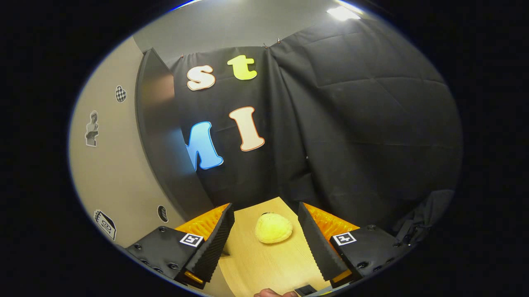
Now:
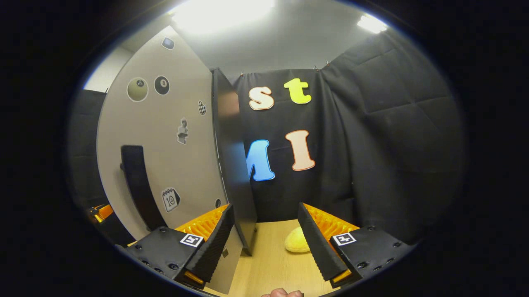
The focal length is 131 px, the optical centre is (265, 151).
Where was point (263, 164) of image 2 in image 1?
[207, 150]
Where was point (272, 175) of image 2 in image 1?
[221, 160]
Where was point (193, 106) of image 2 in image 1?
[112, 93]
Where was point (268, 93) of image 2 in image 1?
[209, 71]
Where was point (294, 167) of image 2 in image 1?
[242, 148]
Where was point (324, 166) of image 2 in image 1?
[275, 142]
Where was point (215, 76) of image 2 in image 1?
[146, 57]
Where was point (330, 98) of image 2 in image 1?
[278, 73]
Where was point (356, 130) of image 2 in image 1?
[307, 104]
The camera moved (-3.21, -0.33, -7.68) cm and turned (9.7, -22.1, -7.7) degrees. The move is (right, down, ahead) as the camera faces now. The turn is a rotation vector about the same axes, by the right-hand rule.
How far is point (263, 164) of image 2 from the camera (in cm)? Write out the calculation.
Same point in image 1: (207, 150)
Lens distortion: small
Without the rotation = (207, 150) rotated by (-9.7, 22.1, 7.7) degrees = (260, 168)
Shift in y = 168 - 164 = 4 px, too small to triangulate
Estimated depth ~ 87.2 cm
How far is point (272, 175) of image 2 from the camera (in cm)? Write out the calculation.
Same point in image 1: (221, 160)
Lens distortion: small
Without the rotation = (221, 160) rotated by (-9.7, 22.1, 7.7) degrees = (270, 179)
Shift in y = 179 - 175 = 4 px, too small to triangulate
Estimated depth ~ 86.9 cm
